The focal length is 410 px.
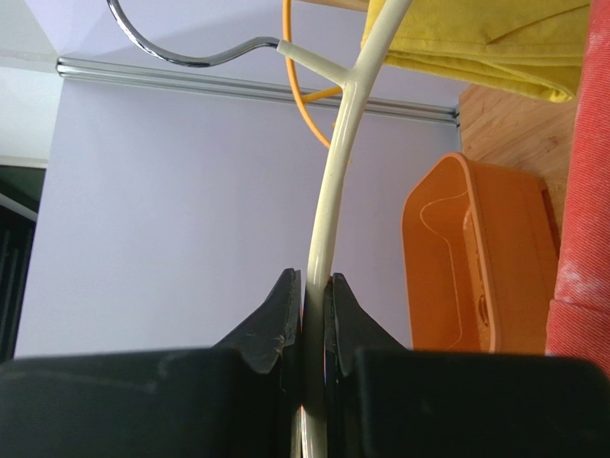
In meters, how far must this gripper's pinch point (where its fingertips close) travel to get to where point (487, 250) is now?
0.522

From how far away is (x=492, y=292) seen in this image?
0.574 m

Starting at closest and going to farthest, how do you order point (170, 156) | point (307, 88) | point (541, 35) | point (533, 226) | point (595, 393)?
point (595, 393) < point (541, 35) < point (533, 226) < point (170, 156) < point (307, 88)

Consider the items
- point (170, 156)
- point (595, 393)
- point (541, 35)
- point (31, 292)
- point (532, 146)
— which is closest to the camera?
point (595, 393)

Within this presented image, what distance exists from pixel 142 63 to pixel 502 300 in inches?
34.73

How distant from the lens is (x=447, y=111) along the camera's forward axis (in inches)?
42.03

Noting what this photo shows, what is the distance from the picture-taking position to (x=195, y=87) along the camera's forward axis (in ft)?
3.189

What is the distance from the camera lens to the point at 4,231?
102.75 inches

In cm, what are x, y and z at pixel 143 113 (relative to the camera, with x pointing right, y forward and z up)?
(-36.8, 94.4, 26.4)

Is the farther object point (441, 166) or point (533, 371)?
point (441, 166)

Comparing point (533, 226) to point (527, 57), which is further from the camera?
point (533, 226)

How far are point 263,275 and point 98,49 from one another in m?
0.602

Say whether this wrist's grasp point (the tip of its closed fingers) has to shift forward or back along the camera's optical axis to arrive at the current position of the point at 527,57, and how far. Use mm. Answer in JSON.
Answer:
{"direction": "forward", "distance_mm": 194}

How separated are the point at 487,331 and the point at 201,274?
60.4 cm

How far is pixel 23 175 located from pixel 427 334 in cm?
229.3

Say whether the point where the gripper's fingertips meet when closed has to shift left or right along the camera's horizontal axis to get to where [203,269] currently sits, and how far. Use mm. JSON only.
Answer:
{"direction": "left", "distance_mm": 224}

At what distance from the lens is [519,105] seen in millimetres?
790

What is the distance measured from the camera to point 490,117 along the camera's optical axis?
0.886 meters

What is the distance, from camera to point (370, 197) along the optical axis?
1006 mm

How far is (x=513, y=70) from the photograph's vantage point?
1.171 ft

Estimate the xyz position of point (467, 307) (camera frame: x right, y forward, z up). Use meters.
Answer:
(0.343, 0.847, -0.164)

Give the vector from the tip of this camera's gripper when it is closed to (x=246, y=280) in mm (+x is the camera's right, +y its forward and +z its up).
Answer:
(-131, 758, -97)

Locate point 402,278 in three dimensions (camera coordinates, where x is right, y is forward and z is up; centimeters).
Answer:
(23.4, 97.2, -11.7)

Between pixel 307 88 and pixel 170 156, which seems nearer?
pixel 170 156

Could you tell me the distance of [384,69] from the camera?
0.924 metres

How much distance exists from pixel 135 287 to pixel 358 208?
1.731ft

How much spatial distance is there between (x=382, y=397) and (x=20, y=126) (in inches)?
72.01
